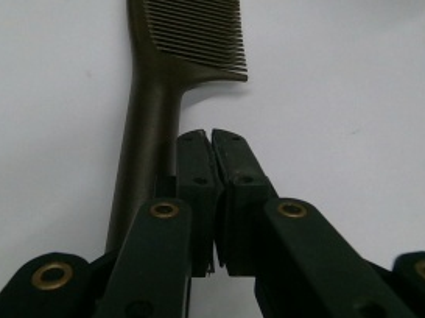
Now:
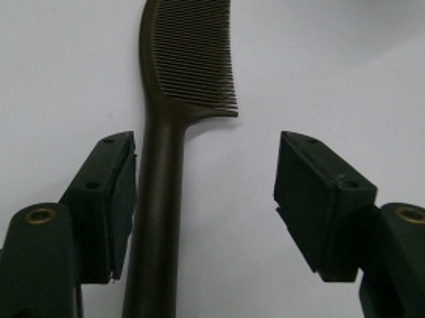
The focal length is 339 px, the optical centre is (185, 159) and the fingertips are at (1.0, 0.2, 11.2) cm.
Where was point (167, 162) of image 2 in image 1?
[158, 133]
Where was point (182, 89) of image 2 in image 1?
[180, 44]
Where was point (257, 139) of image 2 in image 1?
[268, 110]
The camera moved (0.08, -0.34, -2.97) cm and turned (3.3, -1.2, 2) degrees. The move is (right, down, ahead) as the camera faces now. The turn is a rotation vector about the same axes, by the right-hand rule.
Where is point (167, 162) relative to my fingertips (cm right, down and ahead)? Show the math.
Same point in image 1: (158, 133)
Lens distortion: small
With the camera's turn undone = (158, 133) rotated by (-3.3, 1.2, -2) degrees = (165, 153)
Shift in y = 153 - 162 = -9 px, too small to triangulate
Depth by eye: about 14.5 cm
Right of the camera = (x - centre x) * depth / focal length = (167 - 185) * 14.5 / 339 = -0.8 cm
Down from the camera = (y - centre y) * depth / focal length = (162 - 159) * 14.5 / 339 = 0.1 cm
From the fingertips = (right, down, depth) - fingertips = (-0.8, 0.1, 14.5) - (1.0, 0.2, 11.2) = (-1.8, -0.1, 3.3) cm
Between the fingers? no
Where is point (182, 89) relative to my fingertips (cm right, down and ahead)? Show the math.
Same point in image 1: (180, 44)
Lens distortion: small
With the camera's turn undone = (180, 44) rotated by (-3.3, 1.2, -2) degrees = (184, 66)
Shift in y = 66 - 89 = -23 px
Pixels from centre = 66 - 159 = -93 px
Depth = (focal length * move down - pixels from centre * move ahead) / shift = (339 * (-0.34) - (-93) * (-2.97)) / (-23) = (-115.26 - 276.21) / (-23) = -391.47 / (-23) = 17.0 cm
Right of the camera = (x - centre x) * depth / focal length = (182 - 185) * 17.0 / 339 = -0.2 cm
Down from the camera = (y - centre y) * depth / focal length = (89 - 159) * 17.0 / 339 = -3.5 cm
From the fingertips = (right, down, depth) - fingertips = (-0.2, -3.5, 17.0) - (1.0, 0.2, 11.2) = (-1.2, -3.7, 5.8) cm
Between the fingers? no
